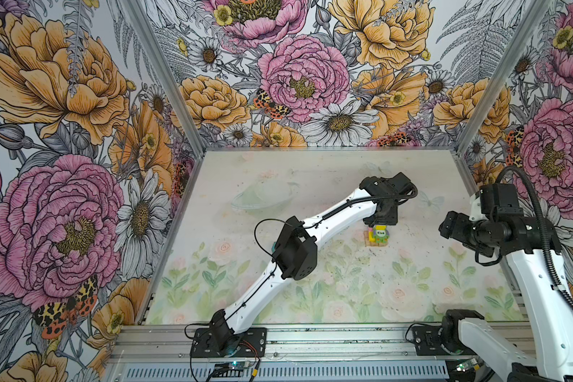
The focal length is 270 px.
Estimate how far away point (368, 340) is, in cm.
77.1
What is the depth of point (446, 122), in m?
1.175
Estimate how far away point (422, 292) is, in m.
0.849
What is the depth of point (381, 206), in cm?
66.7
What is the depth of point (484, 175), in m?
1.114
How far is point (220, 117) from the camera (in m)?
1.148
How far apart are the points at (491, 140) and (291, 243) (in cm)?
90.9
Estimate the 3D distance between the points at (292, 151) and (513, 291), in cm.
95.8
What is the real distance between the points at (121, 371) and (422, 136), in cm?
131.0
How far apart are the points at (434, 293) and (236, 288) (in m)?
0.614
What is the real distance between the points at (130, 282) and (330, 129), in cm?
88.6
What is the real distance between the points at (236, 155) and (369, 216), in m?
0.781
